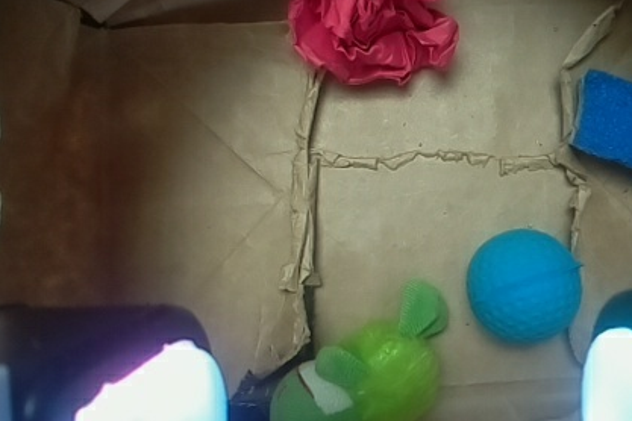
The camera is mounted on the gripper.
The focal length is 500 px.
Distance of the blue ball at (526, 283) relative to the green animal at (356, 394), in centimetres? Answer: About 6.6cm apart.
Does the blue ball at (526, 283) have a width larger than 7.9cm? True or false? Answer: False
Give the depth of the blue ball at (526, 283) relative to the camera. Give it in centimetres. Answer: Roughly 16.5cm from the viewpoint.
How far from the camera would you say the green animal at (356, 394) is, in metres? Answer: Estimated at 0.160m.
